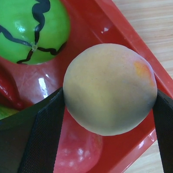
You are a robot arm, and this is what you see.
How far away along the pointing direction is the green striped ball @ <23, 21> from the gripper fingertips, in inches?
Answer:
1.4
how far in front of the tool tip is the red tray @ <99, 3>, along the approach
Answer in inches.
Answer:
2.7
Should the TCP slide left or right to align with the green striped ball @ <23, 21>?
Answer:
left
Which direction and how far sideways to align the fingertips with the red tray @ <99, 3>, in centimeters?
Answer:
left by 1.0
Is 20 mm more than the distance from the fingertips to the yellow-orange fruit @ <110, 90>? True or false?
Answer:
false
